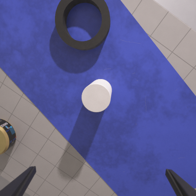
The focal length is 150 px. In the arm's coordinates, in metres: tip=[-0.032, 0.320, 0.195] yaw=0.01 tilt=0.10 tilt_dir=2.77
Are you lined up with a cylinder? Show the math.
Cylinder: pixel (97, 96)
Going straight down, the gripper lands at: (110, 99)
Gap right in the picture ~ -0.022 m
Gap up in the picture ~ 0.022 m
Picture right, in the arm's axes = (cos(yaw), sin(yaw)) = (cos(0.01), sin(0.01)) = (1.000, 0.010)
Picture up, in the arm's axes = (-sin(yaw), cos(yaw)) = (-0.010, 1.000)
Move = gap right * picture right + gap up * picture up = -0.022 * (1.000, 0.010) + 0.022 * (-0.010, 1.000) = (-0.022, 0.022) m
New position = tip + move = (-0.032, 0.320) + (-0.022, 0.022) = (-0.054, 0.342) m
Length of the move = sqrt((-0.022)**2 + 0.022**2) = 0.031 m
Lined up (within 0.02 m)? 0.031 >= 0.02, so no
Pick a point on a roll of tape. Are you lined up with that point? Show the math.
Roll of tape: pixel (62, 26)
Going straight down, the gripper lands at: (110, 99)
Gap right in the picture ~ -0.097 m
Gap up in the picture ~ 0.146 m
Picture right, in the arm's axes = (cos(yaw), sin(yaw)) = (cos(0.01), sin(0.01)) = (1.000, 0.010)
Picture up, in the arm's axes = (-sin(yaw), cos(yaw)) = (-0.010, 1.000)
Move = gap right * picture right + gap up * picture up = -0.097 * (1.000, 0.010) + 0.146 * (-0.010, 1.000) = (-0.098, 0.145) m
New position = tip + move = (-0.032, 0.320) + (-0.098, 0.145) = (-0.130, 0.465) m
Length of the move = sqrt((-0.098)**2 + 0.145**2) = 0.175 m
Lined up (within 0.02 m)? 0.175 >= 0.02, so no
